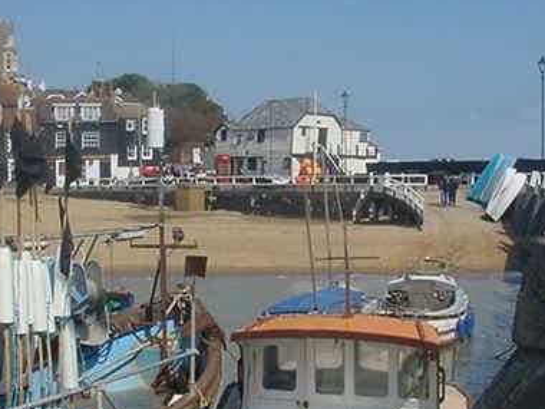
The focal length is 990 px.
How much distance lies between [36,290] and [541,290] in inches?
299

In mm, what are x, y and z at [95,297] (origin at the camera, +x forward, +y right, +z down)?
(13211, -2395, 1260)

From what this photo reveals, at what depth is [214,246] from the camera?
46.5 meters

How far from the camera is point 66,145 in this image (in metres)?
12.3

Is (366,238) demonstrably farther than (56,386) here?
Yes

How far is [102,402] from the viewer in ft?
42.3

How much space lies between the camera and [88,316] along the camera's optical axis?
13.2 meters

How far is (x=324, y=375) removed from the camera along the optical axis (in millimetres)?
10499

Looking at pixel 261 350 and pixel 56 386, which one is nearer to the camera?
pixel 261 350

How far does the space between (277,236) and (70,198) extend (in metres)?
23.7

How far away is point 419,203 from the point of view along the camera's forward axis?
51207 mm

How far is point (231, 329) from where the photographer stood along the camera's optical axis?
1125 inches

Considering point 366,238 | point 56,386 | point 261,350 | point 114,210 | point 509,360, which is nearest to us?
point 509,360

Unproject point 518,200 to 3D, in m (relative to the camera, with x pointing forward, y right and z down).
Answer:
(52.10, 12.81, -0.21)

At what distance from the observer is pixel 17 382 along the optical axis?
11413mm

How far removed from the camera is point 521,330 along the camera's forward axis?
14.6 feet

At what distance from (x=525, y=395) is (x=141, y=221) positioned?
168ft

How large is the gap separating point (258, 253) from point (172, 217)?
13.1m

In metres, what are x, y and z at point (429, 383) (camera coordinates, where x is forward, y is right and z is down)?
(10.21, 1.62, 1.85)

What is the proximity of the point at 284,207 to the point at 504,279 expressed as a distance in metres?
20.9

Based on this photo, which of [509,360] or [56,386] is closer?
[509,360]

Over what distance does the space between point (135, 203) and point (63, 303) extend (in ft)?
180

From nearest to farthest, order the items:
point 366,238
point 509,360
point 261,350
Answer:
point 509,360 → point 261,350 → point 366,238
